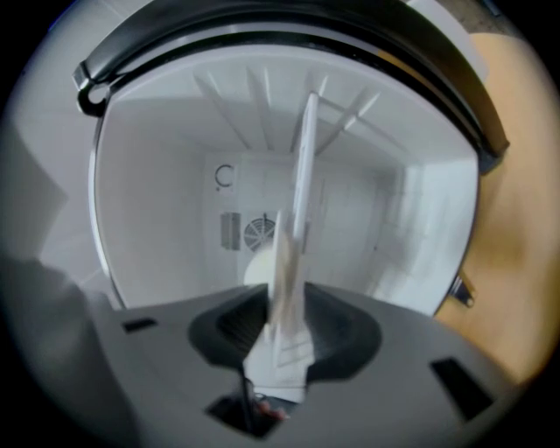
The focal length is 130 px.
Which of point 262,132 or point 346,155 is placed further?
point 346,155

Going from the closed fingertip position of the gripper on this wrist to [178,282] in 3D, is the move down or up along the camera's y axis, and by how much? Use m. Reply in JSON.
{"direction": "down", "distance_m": 0.051}

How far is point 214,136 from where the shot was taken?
15.8cm

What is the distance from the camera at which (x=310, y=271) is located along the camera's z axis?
0.286 metres

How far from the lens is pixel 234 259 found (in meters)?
0.286

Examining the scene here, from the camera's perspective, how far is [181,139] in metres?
0.146

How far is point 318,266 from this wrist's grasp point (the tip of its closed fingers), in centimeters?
20.5

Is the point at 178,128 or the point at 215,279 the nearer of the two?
the point at 178,128

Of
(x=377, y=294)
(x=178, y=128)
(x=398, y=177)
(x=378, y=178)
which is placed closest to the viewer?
(x=178, y=128)

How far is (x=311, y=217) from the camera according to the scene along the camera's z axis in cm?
26.0

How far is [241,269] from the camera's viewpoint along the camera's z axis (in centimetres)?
29.2

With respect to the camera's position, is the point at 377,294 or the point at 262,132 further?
the point at 377,294

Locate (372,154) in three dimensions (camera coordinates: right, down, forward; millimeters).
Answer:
(134, -99, 159)

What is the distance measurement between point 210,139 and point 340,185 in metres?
0.245

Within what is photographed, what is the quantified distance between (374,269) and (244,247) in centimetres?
28.3

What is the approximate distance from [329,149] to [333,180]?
78mm

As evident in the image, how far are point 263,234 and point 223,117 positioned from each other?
209mm

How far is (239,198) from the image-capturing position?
25.6 cm

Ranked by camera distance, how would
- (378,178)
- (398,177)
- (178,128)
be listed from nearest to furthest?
(178,128)
(398,177)
(378,178)

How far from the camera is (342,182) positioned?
244mm

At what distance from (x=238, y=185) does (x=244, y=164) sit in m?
0.043

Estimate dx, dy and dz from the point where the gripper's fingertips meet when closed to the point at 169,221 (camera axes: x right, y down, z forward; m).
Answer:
(-0.161, -0.053, 0.055)

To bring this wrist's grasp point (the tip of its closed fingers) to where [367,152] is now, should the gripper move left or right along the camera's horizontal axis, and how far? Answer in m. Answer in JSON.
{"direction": "right", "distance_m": 0.131}

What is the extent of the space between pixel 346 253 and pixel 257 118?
29.6 cm

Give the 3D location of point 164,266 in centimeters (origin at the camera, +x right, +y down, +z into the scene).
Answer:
(-17.4, 6.7, 15.3)

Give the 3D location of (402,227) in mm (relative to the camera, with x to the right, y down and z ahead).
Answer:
(206, 11, 178)

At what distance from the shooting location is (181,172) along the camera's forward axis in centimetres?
17.3
